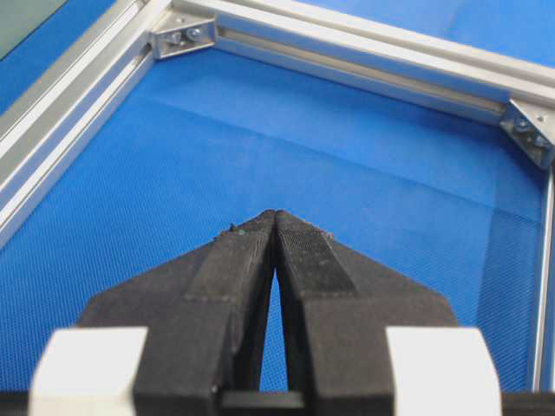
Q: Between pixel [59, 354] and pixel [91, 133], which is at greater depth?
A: pixel [91, 133]
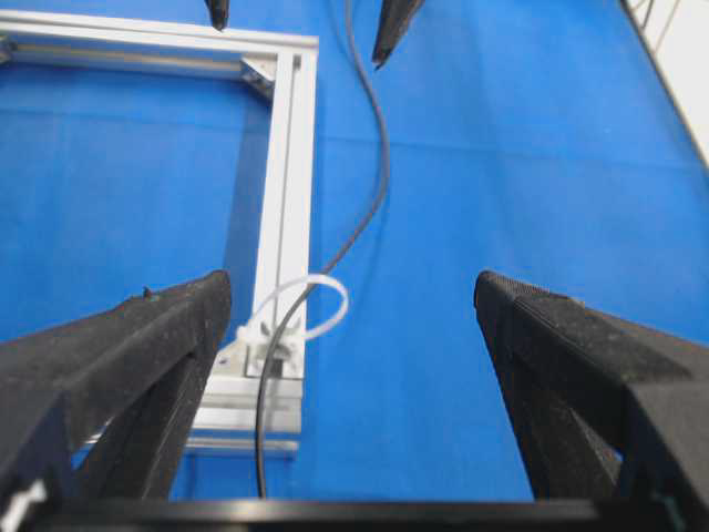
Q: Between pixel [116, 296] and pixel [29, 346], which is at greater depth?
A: pixel [116, 296]
